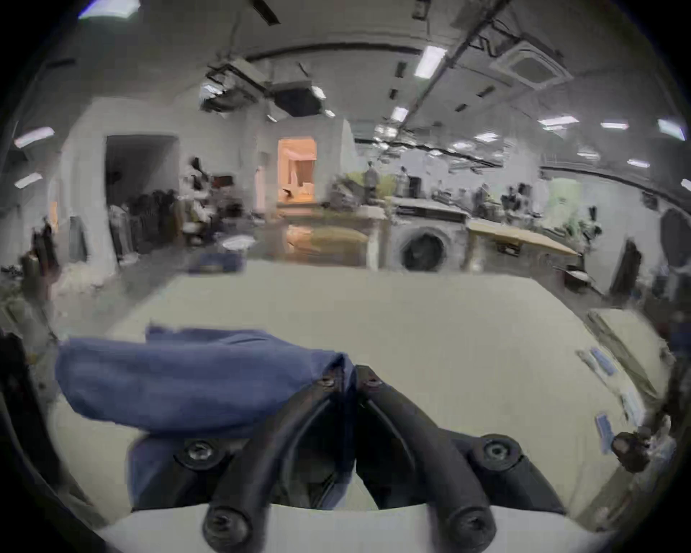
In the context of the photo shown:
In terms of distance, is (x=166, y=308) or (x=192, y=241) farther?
(x=192, y=241)

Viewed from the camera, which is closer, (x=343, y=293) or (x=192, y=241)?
(x=343, y=293)

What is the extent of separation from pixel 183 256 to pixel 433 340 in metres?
3.475

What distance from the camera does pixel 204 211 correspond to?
293.4cm

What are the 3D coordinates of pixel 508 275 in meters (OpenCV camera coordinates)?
(0.997, -0.007, 1.003)

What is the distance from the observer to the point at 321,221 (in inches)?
60.04

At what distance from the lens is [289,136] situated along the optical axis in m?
5.240

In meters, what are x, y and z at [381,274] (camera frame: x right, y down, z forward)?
(0.168, -0.014, 0.950)

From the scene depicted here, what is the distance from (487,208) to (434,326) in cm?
679.4

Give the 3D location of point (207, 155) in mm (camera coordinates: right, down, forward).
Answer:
(-3501, -3084, 3835)

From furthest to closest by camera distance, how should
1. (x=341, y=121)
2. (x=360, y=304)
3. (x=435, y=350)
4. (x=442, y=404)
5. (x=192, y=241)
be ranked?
(x=341, y=121) → (x=192, y=241) → (x=360, y=304) → (x=435, y=350) → (x=442, y=404)

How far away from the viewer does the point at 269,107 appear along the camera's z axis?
4592 millimetres

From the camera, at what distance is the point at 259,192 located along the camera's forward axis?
5512 mm

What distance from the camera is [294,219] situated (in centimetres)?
152.3

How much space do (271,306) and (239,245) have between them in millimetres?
1243

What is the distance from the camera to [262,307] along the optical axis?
63.7 centimetres

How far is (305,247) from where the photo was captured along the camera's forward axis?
5.559 ft

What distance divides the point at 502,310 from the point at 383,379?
0.625 m

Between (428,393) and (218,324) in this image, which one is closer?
(428,393)

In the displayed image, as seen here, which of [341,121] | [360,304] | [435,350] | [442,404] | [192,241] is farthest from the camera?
[341,121]

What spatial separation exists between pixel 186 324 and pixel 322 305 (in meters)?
0.457

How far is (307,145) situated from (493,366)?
263.49 inches

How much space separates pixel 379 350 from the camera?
0.514m
